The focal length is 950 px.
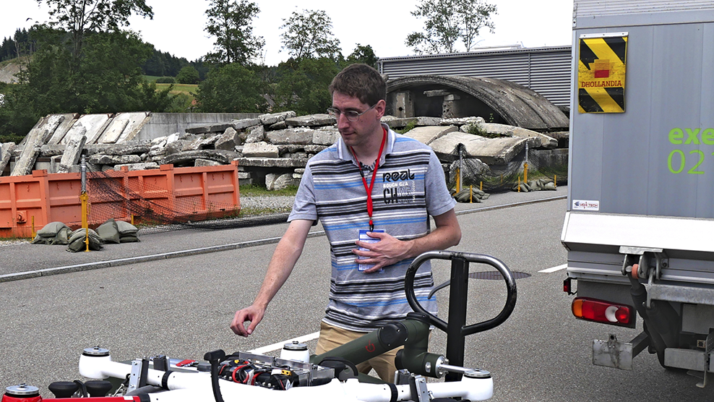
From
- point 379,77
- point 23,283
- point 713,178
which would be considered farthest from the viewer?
point 23,283

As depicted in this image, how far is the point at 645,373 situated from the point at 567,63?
46.5 meters

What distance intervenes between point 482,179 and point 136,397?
2802 centimetres

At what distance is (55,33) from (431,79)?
2717 centimetres

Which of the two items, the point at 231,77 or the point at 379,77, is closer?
the point at 379,77

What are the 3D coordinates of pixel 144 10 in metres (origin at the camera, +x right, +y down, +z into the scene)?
(-14.13, -12.58, 63.78)

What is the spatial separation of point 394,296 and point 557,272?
915 cm

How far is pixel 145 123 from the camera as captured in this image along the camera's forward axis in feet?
124

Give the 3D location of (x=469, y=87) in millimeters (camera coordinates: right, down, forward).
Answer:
(5395, -5414, 46757)

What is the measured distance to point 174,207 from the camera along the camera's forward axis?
19378mm

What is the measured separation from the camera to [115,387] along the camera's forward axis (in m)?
3.19

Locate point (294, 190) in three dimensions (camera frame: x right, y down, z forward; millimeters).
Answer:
(-1845, -296, 28085)

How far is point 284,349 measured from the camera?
133 inches

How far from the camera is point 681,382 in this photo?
24.2 ft

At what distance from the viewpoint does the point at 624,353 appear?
21.1ft

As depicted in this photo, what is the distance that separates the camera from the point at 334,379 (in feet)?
9.73

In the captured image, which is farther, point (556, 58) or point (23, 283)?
point (556, 58)

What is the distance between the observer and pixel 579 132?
6.12 metres

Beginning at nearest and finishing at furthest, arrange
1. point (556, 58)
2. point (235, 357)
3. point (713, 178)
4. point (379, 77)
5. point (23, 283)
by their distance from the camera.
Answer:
point (235, 357) < point (379, 77) < point (713, 178) < point (23, 283) < point (556, 58)

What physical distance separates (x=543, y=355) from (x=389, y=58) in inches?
1949

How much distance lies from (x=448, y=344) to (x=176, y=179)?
16650 mm

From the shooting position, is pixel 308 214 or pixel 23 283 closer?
pixel 308 214

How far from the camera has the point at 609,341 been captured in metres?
6.53
